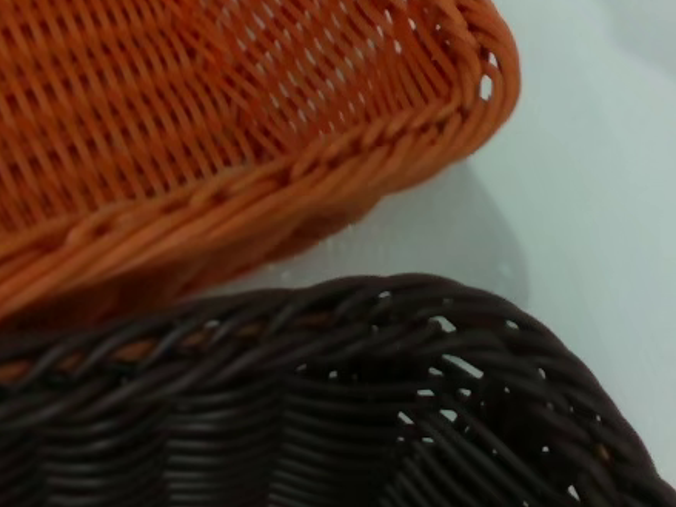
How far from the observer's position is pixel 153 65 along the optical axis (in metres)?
0.30

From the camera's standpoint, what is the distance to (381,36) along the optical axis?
0.25 meters

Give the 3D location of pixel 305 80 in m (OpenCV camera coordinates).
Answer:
(-0.010, -0.052, 0.278)

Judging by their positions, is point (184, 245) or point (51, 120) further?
point (51, 120)

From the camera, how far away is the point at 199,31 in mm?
305

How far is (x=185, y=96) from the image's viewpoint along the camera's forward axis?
0.29m

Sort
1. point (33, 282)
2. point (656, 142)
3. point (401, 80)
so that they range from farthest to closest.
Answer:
point (656, 142) → point (401, 80) → point (33, 282)

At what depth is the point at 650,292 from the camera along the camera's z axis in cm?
30.7

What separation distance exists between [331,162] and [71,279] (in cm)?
5.8

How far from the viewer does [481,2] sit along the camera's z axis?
233mm

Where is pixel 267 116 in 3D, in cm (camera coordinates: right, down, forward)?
(-2.2, -4.3, 29.0)

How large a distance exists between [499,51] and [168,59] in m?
0.12

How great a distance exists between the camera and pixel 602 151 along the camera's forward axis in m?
0.34

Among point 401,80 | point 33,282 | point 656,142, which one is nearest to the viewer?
point 33,282

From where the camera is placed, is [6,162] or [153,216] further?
[6,162]

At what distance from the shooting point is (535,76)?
1.143ft

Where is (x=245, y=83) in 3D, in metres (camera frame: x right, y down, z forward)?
(-0.029, -0.054, 0.294)

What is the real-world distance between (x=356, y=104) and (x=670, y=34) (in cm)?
18.0

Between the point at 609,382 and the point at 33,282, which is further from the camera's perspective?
the point at 609,382

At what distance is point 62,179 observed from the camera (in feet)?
0.89

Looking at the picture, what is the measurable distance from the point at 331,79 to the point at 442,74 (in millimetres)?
46

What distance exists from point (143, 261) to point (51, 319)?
24 mm

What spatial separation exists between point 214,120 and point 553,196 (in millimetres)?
118
